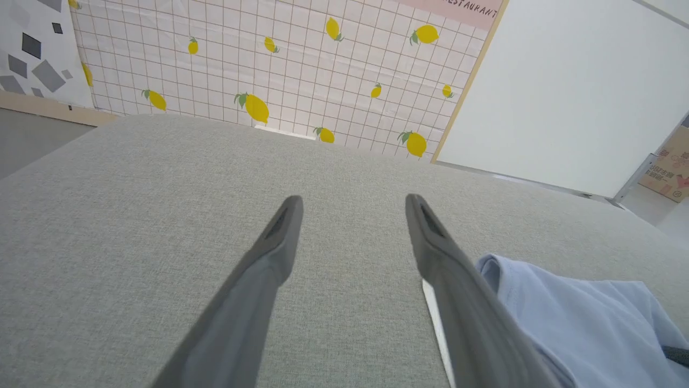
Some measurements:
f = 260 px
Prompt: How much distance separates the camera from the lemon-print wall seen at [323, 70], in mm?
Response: About 841 millimetres.

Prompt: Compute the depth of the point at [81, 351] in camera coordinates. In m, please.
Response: About 0.14 metres.

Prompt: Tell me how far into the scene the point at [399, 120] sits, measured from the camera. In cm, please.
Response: About 94 centimetres.

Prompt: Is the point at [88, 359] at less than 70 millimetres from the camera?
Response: No.

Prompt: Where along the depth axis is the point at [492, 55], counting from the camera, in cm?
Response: About 96 centimetres.

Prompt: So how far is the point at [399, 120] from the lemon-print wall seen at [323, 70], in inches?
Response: About 12 inches.

